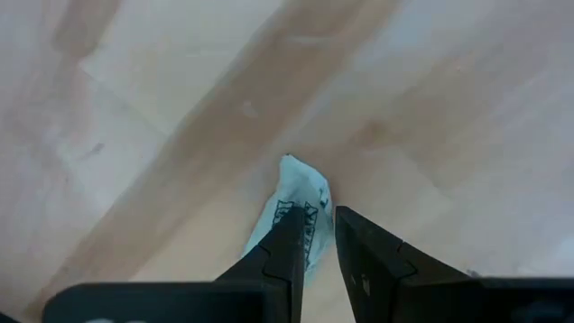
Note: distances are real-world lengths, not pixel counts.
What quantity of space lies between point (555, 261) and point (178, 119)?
0.16m

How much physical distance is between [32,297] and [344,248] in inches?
5.76

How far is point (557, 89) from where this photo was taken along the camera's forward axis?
0.315 ft

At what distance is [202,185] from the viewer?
0.11 m

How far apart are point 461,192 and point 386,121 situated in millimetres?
42

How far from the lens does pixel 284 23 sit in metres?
0.09

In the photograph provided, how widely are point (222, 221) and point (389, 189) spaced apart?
0.07m

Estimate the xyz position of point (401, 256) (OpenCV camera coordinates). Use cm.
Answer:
(2.6, 2.2, 6.7)

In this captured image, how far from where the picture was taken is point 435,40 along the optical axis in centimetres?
9.1

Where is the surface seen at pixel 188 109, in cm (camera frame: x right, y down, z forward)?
(-3.4, -1.8, 10.1)

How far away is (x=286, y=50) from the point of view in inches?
3.68

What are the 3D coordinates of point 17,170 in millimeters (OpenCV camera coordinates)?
(-102, 3, 111)

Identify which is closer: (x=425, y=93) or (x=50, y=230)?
(x=425, y=93)

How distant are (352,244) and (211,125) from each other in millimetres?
61

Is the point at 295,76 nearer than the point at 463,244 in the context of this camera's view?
Yes

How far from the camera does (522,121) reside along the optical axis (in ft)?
0.33

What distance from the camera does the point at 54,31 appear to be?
0.304 feet

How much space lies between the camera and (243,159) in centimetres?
10.7

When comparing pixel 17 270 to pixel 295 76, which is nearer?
pixel 295 76

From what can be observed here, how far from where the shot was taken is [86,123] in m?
0.10

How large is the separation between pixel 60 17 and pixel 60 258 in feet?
0.32
